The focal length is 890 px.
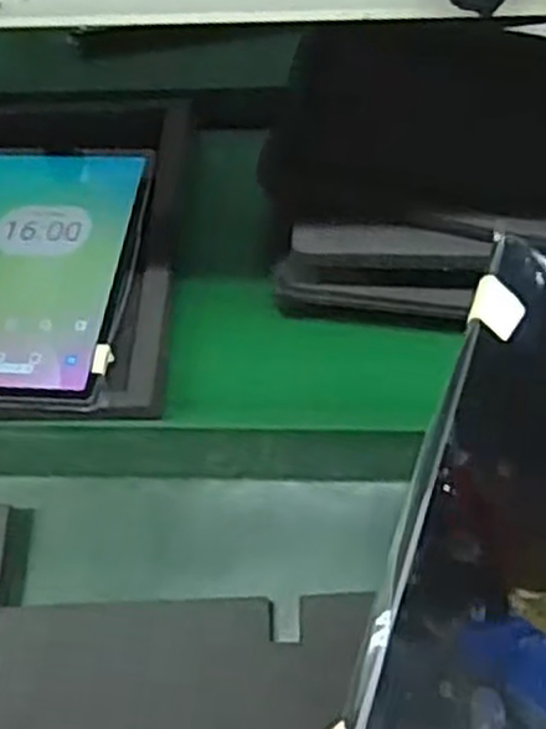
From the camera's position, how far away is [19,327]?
27.81 inches

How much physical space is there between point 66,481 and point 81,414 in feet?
0.168

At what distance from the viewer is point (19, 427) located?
0.673 meters

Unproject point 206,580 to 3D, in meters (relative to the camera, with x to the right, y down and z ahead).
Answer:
(-0.048, 0.156, 0.677)

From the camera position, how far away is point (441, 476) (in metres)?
0.286

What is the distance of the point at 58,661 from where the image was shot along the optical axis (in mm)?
613

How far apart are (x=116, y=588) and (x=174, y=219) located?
0.974 ft

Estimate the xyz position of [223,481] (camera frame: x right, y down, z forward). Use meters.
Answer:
(-0.036, 0.085, 0.683)

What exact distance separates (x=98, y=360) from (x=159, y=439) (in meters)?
0.075

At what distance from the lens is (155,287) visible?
2.333 feet

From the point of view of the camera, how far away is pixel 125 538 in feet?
2.243

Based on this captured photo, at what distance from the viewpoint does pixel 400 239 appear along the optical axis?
583 mm

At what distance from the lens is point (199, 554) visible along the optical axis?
0.680 m

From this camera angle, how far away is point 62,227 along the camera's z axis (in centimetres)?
75.4

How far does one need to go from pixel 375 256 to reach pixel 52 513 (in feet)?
1.014

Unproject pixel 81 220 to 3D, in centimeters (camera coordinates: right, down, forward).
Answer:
(-16.4, -12.5, 75.8)

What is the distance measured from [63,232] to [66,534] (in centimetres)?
24.7

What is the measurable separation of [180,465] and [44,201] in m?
0.274
